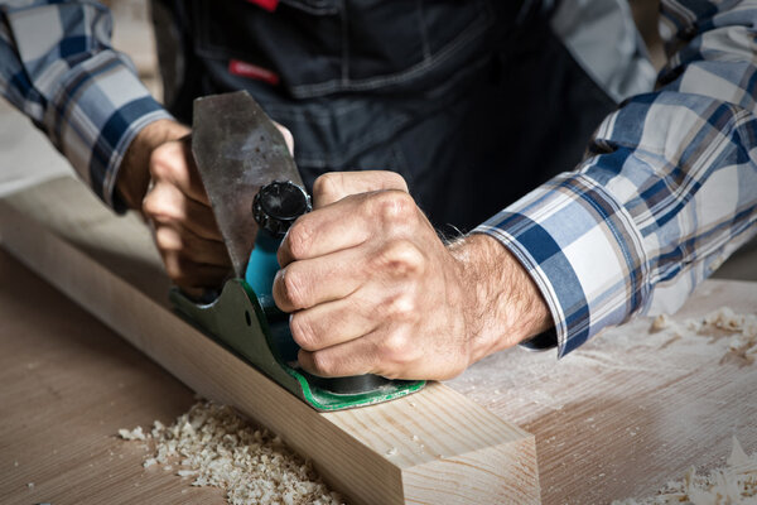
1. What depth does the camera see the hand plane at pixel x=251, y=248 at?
69.6 cm.
